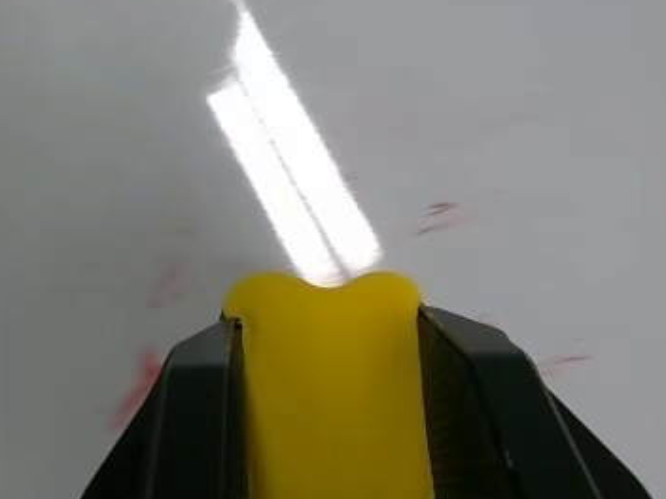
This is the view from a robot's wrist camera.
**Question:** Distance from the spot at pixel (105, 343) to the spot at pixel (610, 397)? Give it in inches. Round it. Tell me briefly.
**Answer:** 3 in

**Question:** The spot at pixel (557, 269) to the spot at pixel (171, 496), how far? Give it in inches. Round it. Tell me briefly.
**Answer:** Looks like 3 in.

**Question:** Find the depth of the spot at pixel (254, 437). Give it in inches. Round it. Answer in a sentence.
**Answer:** It's roughly 4 in from the lens.

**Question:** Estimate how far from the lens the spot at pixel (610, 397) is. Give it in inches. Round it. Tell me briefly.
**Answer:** Close to 5 in.

